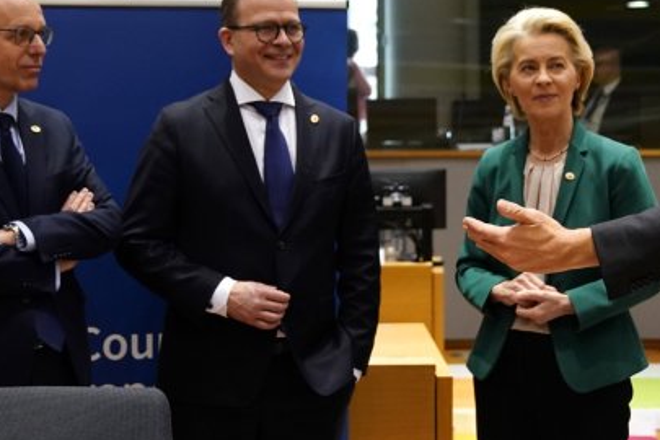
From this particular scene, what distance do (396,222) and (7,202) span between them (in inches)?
110

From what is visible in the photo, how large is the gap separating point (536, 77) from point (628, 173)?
0.33 metres

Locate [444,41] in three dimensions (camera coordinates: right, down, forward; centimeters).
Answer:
(76, -119, 858)

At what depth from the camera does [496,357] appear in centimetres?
319

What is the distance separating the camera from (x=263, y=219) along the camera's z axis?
3.18 meters

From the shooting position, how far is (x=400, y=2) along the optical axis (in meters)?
8.52

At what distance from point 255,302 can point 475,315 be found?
18.0 feet

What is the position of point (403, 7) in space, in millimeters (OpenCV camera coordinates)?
(485, -1406, 8520)

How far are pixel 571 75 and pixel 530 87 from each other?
0.36 feet

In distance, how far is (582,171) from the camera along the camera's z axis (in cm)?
328

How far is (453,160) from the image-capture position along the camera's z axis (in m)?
8.36

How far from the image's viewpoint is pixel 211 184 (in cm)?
317

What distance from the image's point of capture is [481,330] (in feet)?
10.9

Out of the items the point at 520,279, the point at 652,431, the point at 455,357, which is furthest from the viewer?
the point at 455,357

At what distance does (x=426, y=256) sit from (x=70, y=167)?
103 inches

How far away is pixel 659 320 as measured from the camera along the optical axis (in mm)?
8380

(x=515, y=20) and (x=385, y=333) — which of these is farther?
(x=385, y=333)

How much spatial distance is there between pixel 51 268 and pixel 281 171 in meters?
0.62

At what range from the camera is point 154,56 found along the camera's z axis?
3.65m

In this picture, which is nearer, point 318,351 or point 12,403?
point 12,403

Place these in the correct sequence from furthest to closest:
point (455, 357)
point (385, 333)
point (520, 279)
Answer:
point (455, 357)
point (385, 333)
point (520, 279)

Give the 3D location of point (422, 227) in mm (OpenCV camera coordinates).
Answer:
(405, 31, 5665)

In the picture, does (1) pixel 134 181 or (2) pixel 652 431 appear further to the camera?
(2) pixel 652 431
